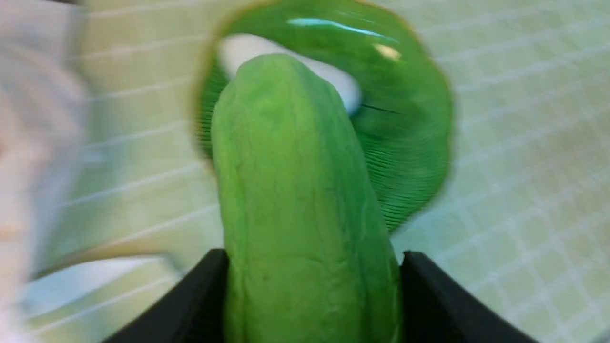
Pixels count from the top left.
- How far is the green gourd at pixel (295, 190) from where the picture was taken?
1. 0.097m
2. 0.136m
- 1.
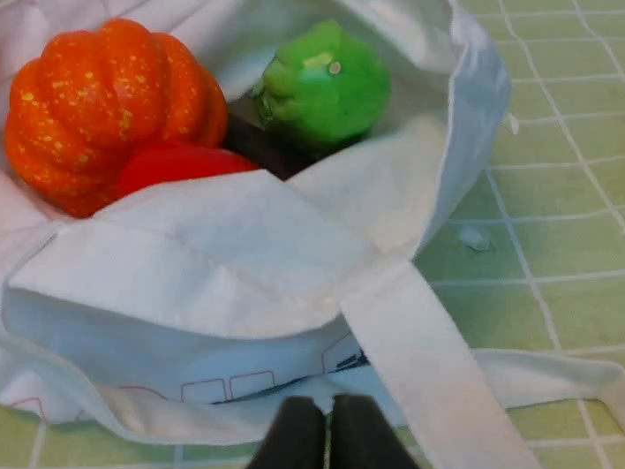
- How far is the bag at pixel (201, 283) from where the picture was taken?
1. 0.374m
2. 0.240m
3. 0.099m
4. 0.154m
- 2.
